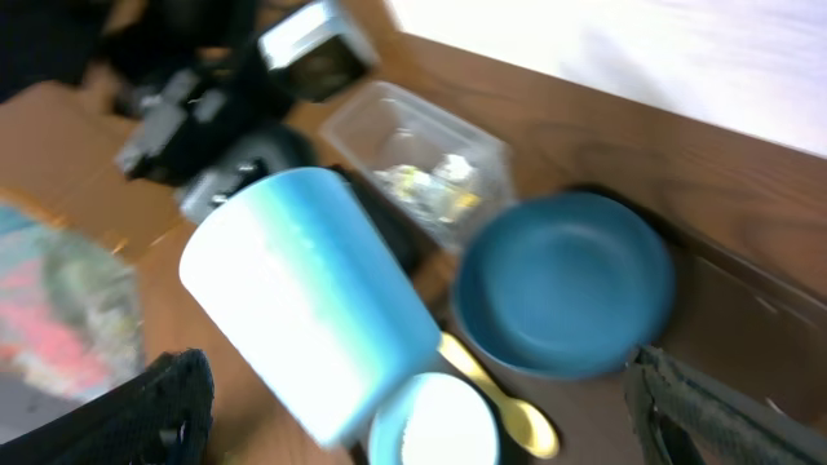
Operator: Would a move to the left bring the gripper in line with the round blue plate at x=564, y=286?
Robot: Nope
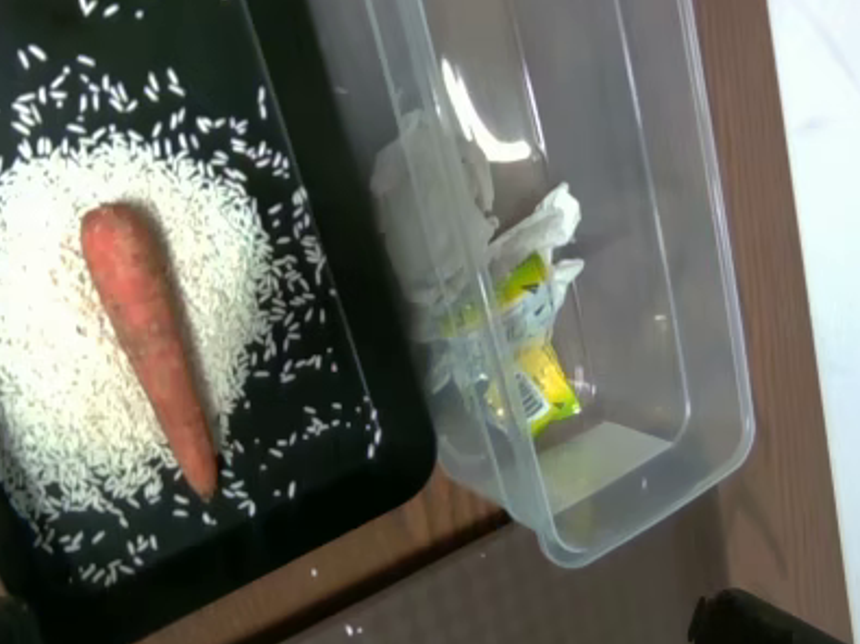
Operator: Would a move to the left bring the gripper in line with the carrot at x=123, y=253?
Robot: Yep
